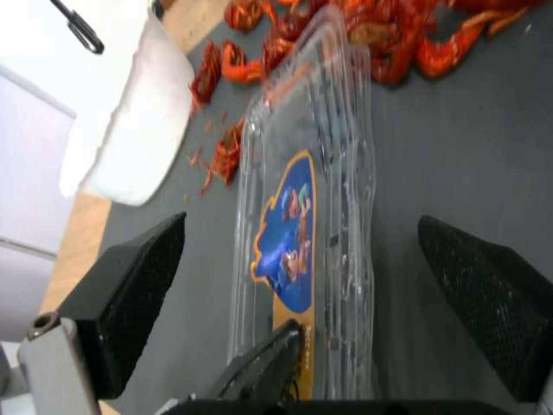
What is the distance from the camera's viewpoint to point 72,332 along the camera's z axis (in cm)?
6.4

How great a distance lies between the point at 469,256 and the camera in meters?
0.088

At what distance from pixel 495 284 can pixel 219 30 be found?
0.408 metres

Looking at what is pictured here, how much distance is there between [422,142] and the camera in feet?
0.531

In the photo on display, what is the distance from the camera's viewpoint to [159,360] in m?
0.281

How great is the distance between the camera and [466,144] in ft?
0.480

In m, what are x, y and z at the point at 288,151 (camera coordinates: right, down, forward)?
(0.007, -0.030, 0.188)

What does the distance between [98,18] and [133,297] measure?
877 mm

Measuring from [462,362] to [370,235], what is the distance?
65mm

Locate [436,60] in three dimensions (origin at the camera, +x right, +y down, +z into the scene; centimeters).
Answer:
(9.1, -6.4, 15.8)

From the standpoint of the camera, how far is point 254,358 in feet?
0.438

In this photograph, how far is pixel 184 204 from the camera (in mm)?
329

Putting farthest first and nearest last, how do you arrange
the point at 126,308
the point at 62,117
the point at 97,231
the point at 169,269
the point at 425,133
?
1. the point at 62,117
2. the point at 97,231
3. the point at 425,133
4. the point at 169,269
5. the point at 126,308

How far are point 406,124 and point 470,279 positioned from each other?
102mm

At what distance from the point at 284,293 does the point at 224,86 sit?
0.806 feet

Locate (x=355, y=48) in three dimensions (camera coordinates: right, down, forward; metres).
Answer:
(0.051, -0.081, 0.184)

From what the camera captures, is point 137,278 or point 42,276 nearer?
point 137,278

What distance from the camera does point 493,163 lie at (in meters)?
0.136

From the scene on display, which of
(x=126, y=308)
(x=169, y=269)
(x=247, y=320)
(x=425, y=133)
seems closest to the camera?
(x=126, y=308)

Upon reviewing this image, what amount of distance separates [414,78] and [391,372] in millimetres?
132

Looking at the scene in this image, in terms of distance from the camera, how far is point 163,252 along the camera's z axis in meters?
0.097

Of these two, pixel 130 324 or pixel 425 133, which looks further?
pixel 425 133

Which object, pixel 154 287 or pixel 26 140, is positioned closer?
pixel 154 287
